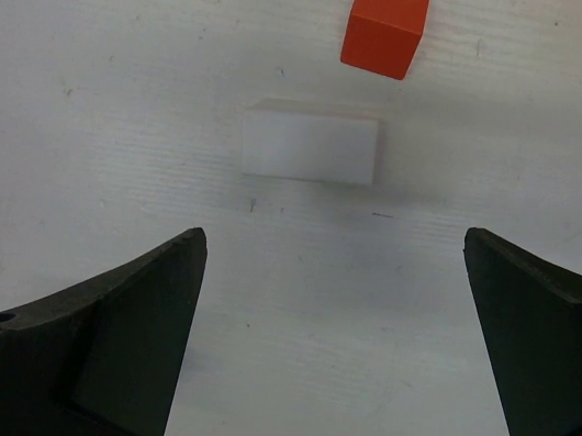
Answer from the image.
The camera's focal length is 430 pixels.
- Is a white block visible? Yes or no?
= Yes.
- Where in the image can you see the red cube?
= (385, 25)
